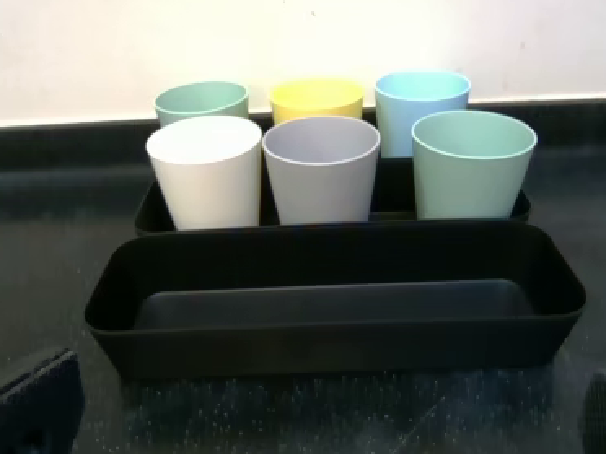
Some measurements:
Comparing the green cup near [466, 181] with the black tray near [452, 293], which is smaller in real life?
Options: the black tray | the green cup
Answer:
the green cup
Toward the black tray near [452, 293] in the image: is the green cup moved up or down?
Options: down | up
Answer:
down
